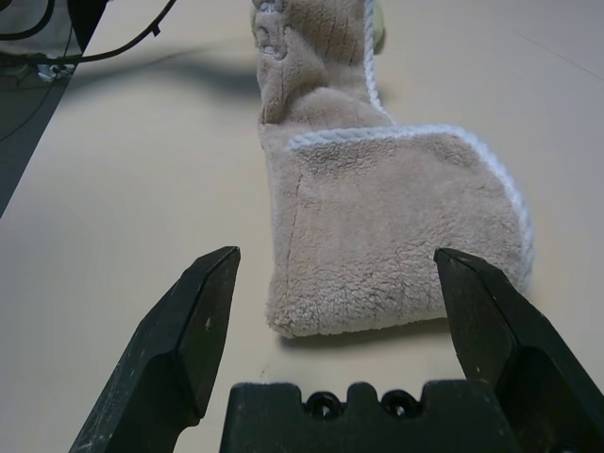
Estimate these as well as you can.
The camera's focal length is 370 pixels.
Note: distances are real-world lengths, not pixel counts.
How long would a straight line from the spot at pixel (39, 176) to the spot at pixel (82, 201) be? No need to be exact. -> 5 cm
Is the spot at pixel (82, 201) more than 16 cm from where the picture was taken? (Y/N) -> Y
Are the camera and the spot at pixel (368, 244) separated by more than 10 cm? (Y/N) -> Y
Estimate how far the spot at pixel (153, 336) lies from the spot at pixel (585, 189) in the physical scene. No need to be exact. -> 33 cm
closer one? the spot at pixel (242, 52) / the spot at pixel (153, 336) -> the spot at pixel (153, 336)
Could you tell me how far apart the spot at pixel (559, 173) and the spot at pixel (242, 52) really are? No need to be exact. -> 36 cm
